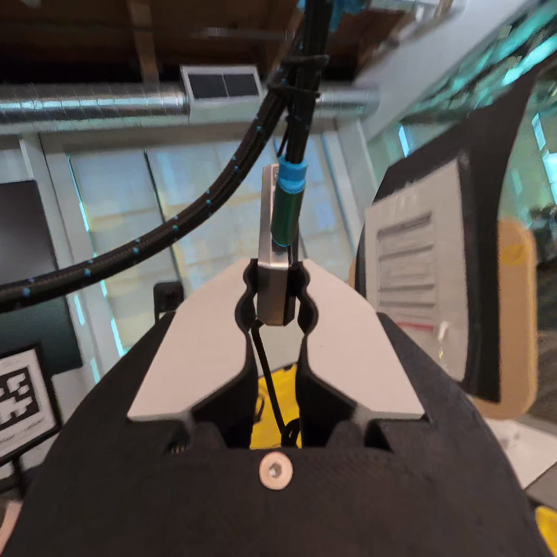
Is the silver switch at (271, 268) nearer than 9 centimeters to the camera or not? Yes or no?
no

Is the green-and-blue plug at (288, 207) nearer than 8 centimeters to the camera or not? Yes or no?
no

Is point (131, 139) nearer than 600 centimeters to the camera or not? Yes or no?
yes

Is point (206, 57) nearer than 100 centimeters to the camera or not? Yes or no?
no

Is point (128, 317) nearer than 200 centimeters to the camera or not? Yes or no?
no

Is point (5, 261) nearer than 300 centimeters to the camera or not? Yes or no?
yes

